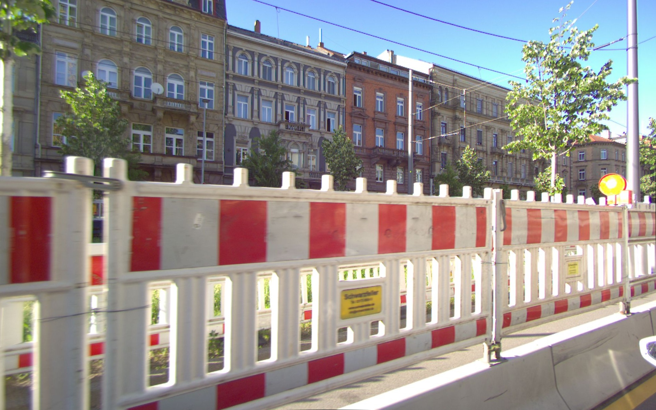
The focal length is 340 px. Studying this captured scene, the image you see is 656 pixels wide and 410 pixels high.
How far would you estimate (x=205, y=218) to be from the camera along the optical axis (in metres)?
27.6

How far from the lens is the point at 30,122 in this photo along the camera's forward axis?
21898mm

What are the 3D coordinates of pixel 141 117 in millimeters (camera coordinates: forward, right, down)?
(25171, -14134, -6443)

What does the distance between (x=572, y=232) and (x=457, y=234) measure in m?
1.56

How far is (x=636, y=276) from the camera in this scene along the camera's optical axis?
140 inches

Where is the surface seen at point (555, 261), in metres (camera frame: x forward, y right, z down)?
(7.01, 4.67, 1.08)

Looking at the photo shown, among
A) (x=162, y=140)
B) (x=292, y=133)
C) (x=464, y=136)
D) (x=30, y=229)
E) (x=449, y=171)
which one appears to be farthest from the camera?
(x=464, y=136)

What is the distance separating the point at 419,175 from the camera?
39.8 metres

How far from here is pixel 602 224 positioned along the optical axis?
3.20 m

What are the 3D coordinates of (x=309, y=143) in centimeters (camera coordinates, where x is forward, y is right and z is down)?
(3220, -201, -588)

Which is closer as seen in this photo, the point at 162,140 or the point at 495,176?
the point at 162,140

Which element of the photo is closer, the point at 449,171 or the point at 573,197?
the point at 449,171

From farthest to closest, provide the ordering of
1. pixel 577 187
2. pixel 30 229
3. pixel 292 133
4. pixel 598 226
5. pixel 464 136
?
1. pixel 577 187
2. pixel 464 136
3. pixel 292 133
4. pixel 30 229
5. pixel 598 226

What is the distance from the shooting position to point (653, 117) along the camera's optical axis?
1388cm

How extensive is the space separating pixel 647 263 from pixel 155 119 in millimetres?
28061

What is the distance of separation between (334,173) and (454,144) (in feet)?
101

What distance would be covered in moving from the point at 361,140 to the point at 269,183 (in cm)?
1430

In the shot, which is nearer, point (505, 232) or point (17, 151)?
point (505, 232)

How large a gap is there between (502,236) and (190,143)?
27828 millimetres

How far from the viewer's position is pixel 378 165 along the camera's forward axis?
3676cm

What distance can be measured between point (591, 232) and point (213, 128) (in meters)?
28.3

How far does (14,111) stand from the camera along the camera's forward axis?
21.5 metres

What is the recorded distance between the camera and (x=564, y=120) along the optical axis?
822cm
